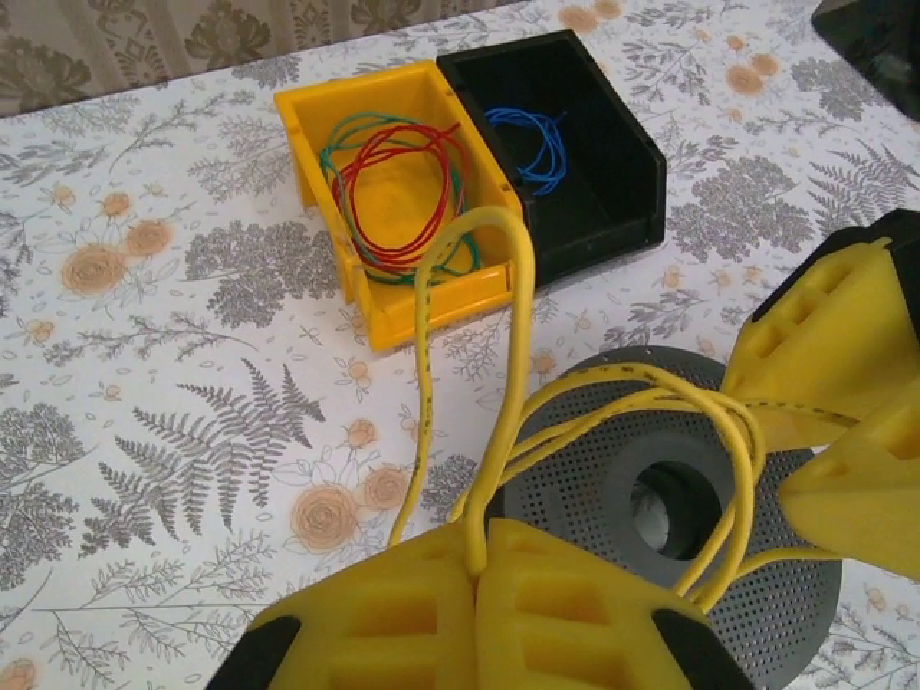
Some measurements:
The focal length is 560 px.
What's the camera's distance to the black bin @ x=601, y=214 in inches? 18.4 inches
Before I go further, how long is the black bin @ x=601, y=214 in inches? 7.1 inches
